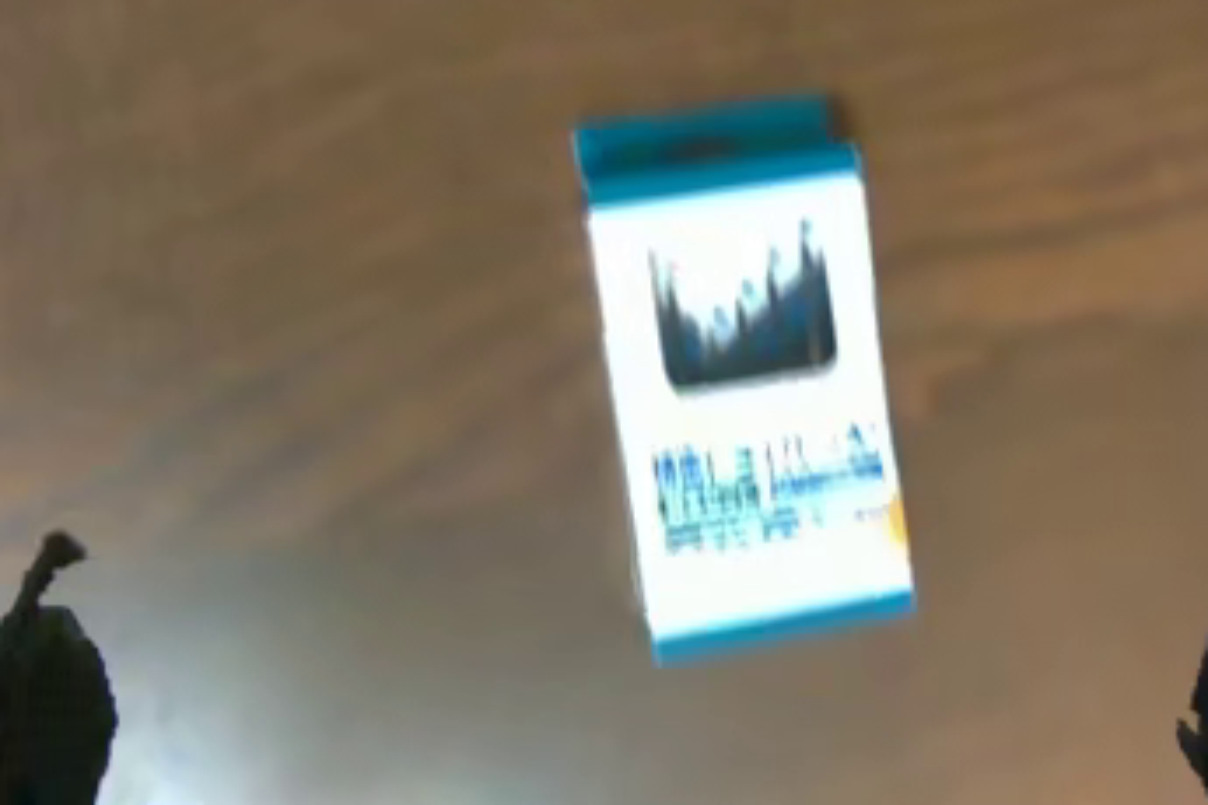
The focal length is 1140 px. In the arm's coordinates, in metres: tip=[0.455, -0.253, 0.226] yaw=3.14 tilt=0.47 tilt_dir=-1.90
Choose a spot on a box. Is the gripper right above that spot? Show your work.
Box: pixel (726, 187)
Going straight down, the gripper lands at: (511, 423)
Gap right in the image ~ 0.056 m
Gap up in the image ~ 0.066 m
Image right, in the arm's axes = (cos(yaw), sin(yaw)) = (cos(3.14), sin(3.14)) = (-1.000, 0.002)
Image up, in the arm's axes = (-sin(yaw), cos(yaw)) = (-0.002, -1.000)
Move = gap right * image right + gap up * image up = 0.056 * (-1.000, 0.002) + 0.066 * (-0.002, -1.000) = (-0.056, -0.066) m
Target = tip + move = (0.455, -0.253) + (-0.056, -0.066) = (0.399, -0.319) m
Distance to move = sqrt((-0.056)**2 + (-0.066)**2) = 0.087 m
Lined up (within 0.02 m)? 0.087 >= 0.02, so no
